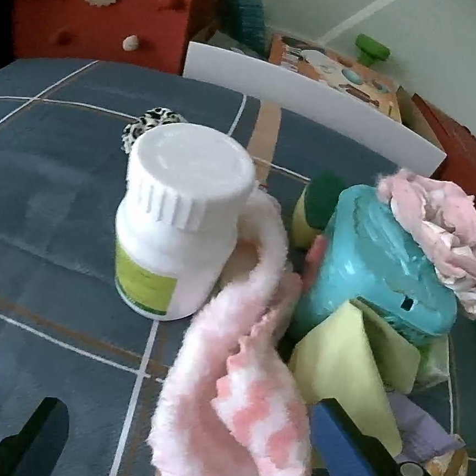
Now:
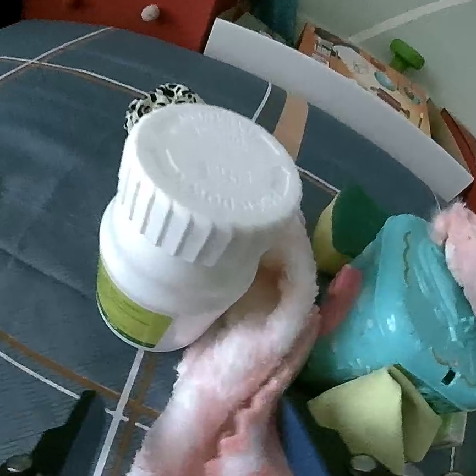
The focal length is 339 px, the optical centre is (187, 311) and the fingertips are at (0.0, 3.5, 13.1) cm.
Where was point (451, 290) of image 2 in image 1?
[400, 236]
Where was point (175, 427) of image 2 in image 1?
[187, 363]
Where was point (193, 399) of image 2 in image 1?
[199, 338]
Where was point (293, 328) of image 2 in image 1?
[272, 279]
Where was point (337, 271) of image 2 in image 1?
[311, 243]
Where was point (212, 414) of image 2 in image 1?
[215, 350]
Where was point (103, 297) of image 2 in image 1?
[121, 277]
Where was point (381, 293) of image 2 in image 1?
[337, 245]
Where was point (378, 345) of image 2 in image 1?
[342, 286]
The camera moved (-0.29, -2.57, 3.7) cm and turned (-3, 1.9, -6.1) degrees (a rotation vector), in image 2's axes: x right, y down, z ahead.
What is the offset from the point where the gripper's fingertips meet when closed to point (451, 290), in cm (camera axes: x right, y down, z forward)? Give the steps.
Match in image 1: (400, 236)
Lens distortion: too large to triangulate
Depth by eye ~ 11.1 cm
Right of the camera ~ 11.2 cm
Down from the camera ~ -0.9 cm
From the fingertips = (right, down, depth) - fingertips = (11.2, -0.9, 11.1) - (0.0, 3.5, 13.1) = (11.2, -4.4, -2.0) cm
Would closing now pinch that exact spot? no
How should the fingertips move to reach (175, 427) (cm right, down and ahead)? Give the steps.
Match in image 1: (187, 363)
Lens distortion: small
Without the rotation = (187, 363) rotated by (3, -1.9, 6.1) degrees = (171, 344)
Disparity in y = 344 - 427 = -83 px
Pixels from centre = 344 - 311 = 33 px
Depth = (focal length * move down - pixels from centre * move ahead) / disparity = (339 * (-2.57) - 33 * 3.7) / (-83) = (-871.23 - 122.1) / (-83) = -993.33 / (-83) = 12.0 cm
Right of the camera ~ -0.5 cm
Down from the camera ~ 4.3 cm
From the fingertips = (right, down, depth) - fingertips = (-0.5, 4.3, 12.0) - (0.0, 3.5, 13.1) = (-0.5, 0.8, -1.1) cm
Would closing now pinch that exact spot? yes
